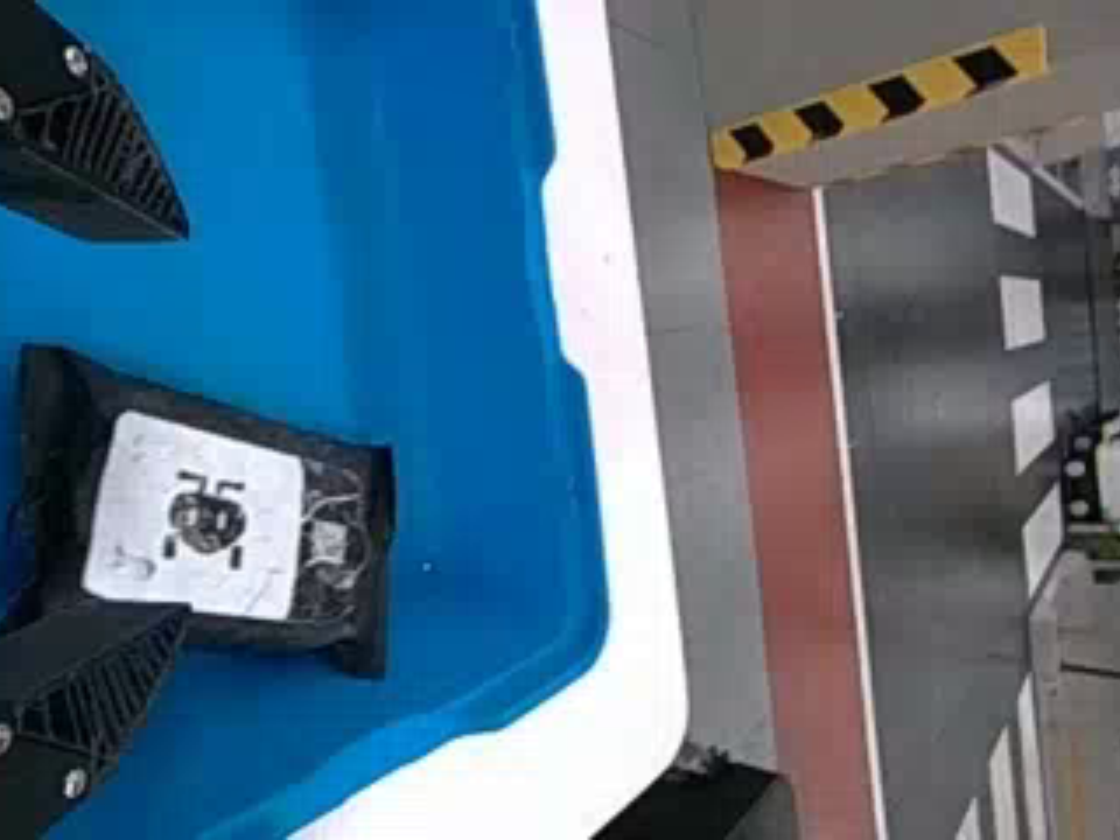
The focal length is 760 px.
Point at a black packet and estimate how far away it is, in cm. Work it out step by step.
Pixel: (208, 509)
Edge pixels: (25, 487), (390, 536)
Size in the image = sqrt((390 - 25)^2 + (536 - 487)^2) = 368 px
Actual size: about 12.3 cm
Depth = focal length * actual size / size in the image = 760 * 12.3 / 368 = 25.4 cm
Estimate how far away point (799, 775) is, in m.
2.558
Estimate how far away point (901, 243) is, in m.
3.762
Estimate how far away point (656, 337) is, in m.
1.992
